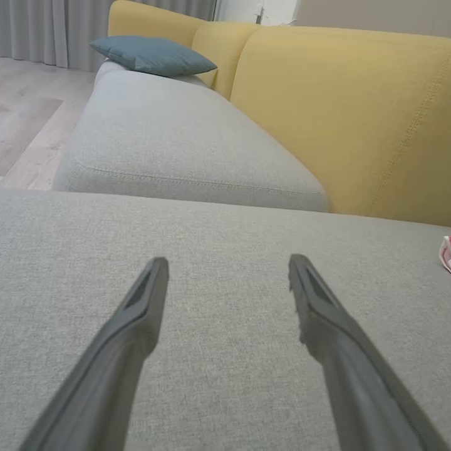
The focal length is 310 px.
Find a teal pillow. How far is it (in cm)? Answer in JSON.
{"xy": [153, 55], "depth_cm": 144.4}
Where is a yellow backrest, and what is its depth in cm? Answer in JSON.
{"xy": [389, 107], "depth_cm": 60.2}
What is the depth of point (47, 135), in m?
1.456
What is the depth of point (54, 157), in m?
1.277
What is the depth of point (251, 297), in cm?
25.7
